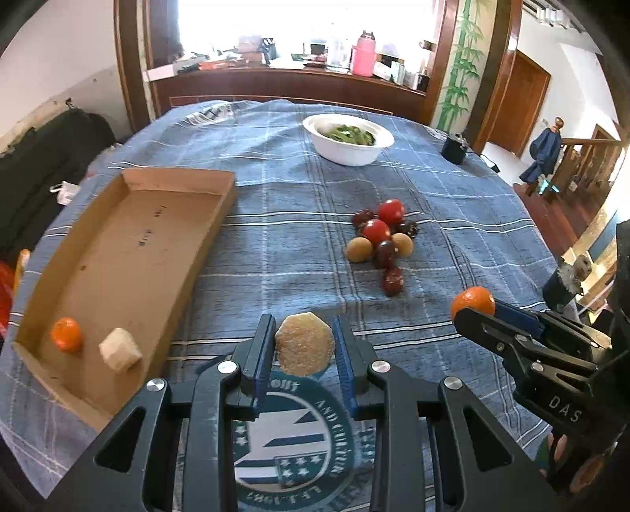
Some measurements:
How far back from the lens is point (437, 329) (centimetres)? 20 centimetres.
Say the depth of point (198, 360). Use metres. 0.17 metres.
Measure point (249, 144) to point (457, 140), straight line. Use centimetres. Estimated: 44 centimetres.
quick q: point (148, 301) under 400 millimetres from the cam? yes
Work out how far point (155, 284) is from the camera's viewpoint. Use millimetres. The camera is 211 millimetres from point (155, 284).
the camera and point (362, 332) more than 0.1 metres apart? yes
